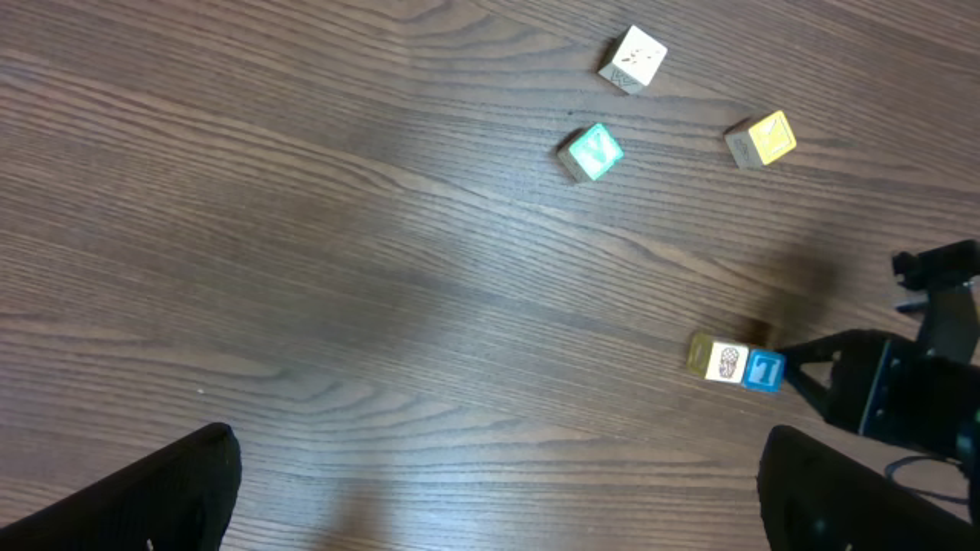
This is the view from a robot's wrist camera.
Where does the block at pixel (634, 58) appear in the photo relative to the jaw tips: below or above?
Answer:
above
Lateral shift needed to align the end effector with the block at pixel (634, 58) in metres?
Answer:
0.097 m to the right
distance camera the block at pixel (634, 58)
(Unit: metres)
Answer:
0.337 m
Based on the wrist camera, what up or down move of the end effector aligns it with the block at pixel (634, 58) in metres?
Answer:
0.057 m up
